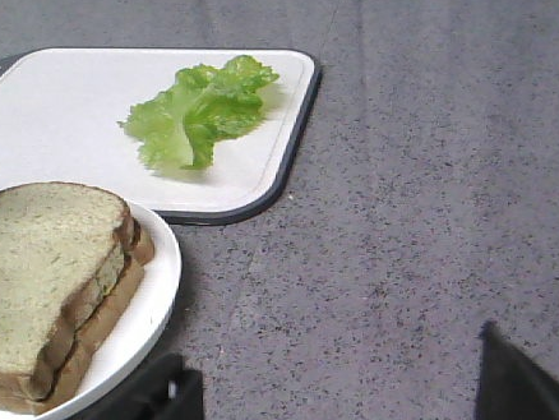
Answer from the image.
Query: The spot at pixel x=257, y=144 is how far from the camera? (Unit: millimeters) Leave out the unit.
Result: 493
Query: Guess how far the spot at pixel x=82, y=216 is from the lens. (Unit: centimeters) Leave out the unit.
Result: 39.6
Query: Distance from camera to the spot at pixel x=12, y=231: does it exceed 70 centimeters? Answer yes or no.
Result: no
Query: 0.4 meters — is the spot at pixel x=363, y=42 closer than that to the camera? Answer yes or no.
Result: no
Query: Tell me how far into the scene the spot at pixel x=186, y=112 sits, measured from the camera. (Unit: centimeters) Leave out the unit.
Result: 50.9
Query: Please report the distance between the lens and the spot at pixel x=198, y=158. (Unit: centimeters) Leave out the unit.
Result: 47.5
